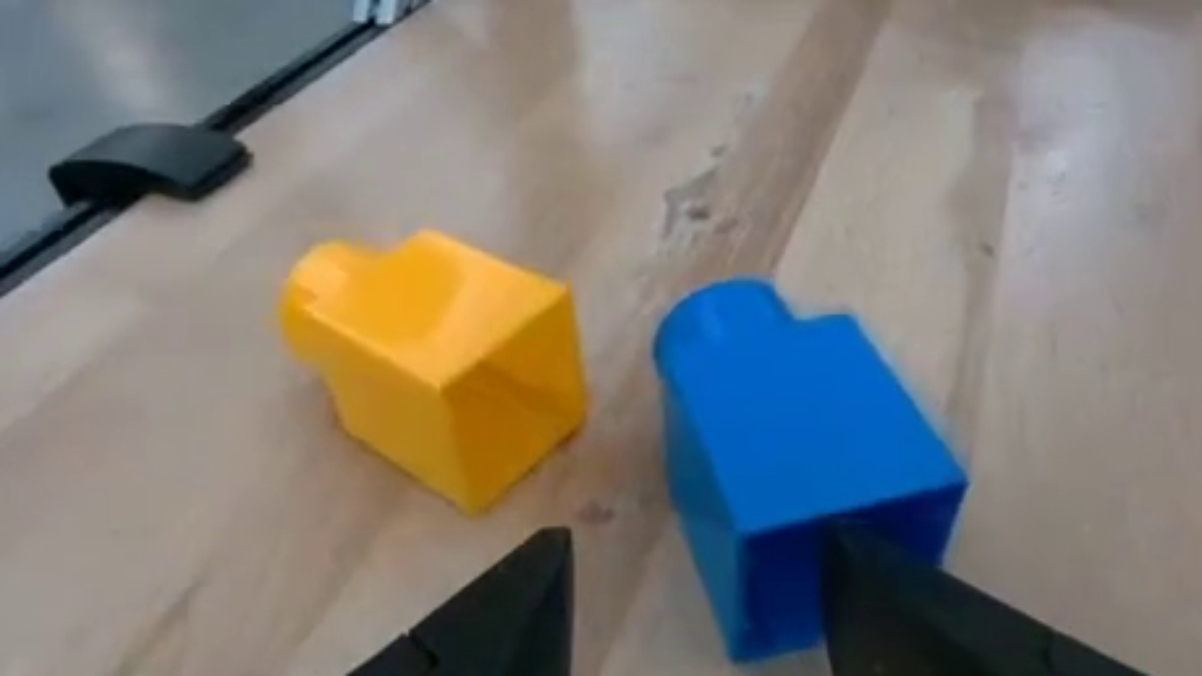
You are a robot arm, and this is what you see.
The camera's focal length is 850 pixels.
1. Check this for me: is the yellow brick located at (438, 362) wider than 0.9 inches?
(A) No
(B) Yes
B
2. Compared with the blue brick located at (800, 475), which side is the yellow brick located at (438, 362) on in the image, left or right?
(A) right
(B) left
B
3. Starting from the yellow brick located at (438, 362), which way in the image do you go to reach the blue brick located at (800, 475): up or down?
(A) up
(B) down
B
